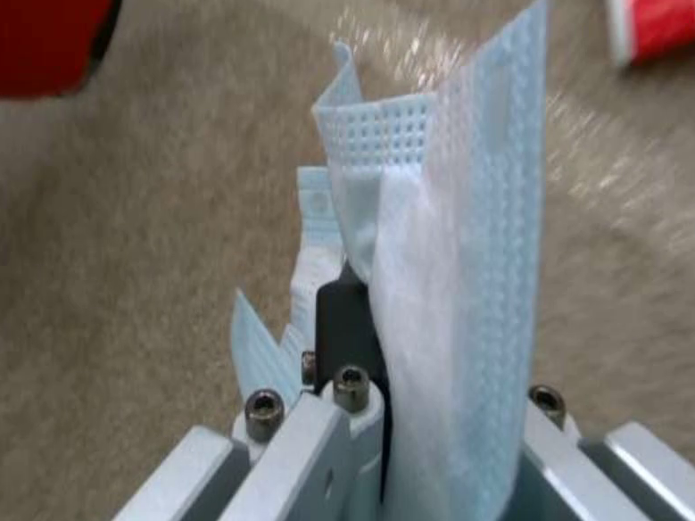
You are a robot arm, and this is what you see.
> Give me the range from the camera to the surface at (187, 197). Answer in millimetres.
I'd estimate 256 millimetres.
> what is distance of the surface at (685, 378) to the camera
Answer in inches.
Looks like 6.3 inches.
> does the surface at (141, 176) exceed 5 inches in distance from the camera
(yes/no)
yes
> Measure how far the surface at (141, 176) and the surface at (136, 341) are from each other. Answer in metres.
Estimated: 0.094 metres.
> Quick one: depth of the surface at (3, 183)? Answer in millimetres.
302 millimetres, roughly.
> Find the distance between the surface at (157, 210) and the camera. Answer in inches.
The depth is 10.1 inches.
